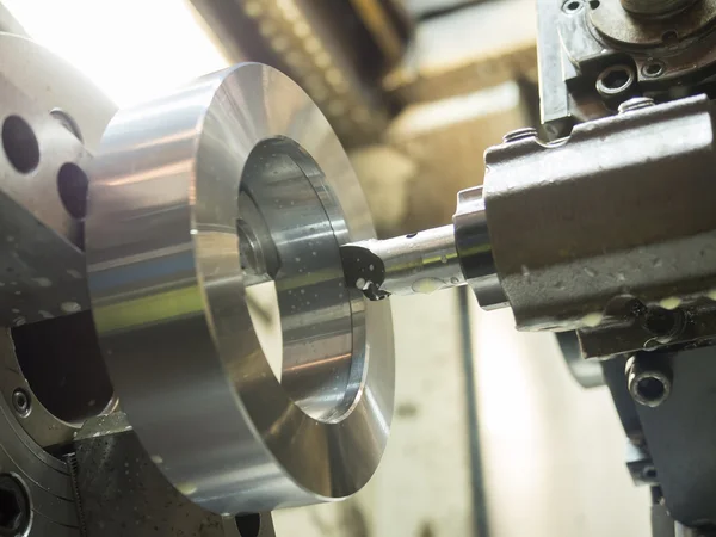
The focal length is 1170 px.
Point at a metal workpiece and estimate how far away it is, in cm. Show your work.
Location: (208, 307)
Endpoints: (193, 85), (283, 504)
Size in the image = √((283 − 193)² + (504 − 85)²) = 429 px
Physical size ≈ 18.7 cm
Depth = focal length × physical size ÷ size in the image = 1170 × 18.7 ÷ 429 = 51.0 cm
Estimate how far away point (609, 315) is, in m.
0.526
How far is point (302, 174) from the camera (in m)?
0.633
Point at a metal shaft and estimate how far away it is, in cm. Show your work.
Location: (403, 264)
Endpoints: (344, 270), (458, 258)
Size in the image = √((458 − 344)² + (270 − 258)²) = 115 px
Physical size ≈ 5.6 cm
Depth = focal length × physical size ÷ size in the image = 1170 × 5.6 ÷ 115 = 57.0 cm
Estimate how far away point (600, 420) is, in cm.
84.7
